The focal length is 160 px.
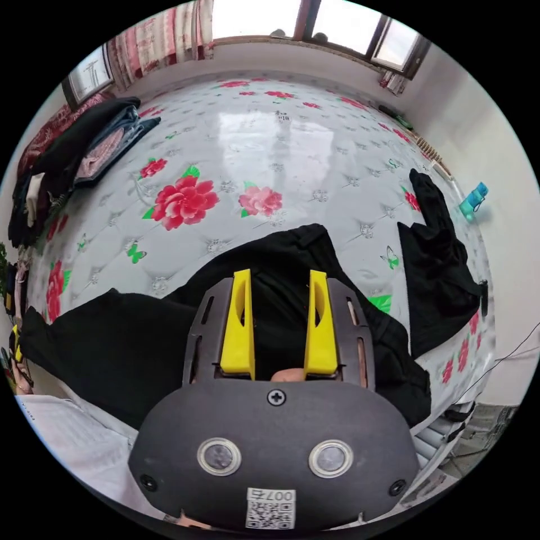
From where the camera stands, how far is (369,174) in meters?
0.35

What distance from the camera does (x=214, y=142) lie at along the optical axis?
1.083ft

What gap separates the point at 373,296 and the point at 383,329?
0.07 meters

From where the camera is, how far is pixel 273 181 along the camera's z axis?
0.31 metres

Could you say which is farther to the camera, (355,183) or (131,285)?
(355,183)

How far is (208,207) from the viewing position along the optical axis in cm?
27.7

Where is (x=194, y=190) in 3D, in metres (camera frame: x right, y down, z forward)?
(-0.164, -0.179, 0.285)

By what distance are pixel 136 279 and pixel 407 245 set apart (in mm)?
586

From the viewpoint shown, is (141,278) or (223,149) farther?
(223,149)

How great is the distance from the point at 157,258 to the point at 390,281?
457mm

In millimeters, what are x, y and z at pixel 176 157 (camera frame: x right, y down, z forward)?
(-254, -315, 309)

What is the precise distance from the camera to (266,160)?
322 mm

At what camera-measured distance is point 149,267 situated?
238 millimetres

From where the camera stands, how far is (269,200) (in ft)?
0.96

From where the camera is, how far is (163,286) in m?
0.23

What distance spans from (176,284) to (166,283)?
0.86 inches

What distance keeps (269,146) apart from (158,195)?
0.995ft

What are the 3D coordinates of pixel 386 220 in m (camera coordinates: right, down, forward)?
(0.279, -0.133, 0.311)

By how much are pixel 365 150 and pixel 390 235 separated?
1.164 ft

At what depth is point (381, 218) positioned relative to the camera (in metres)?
0.31
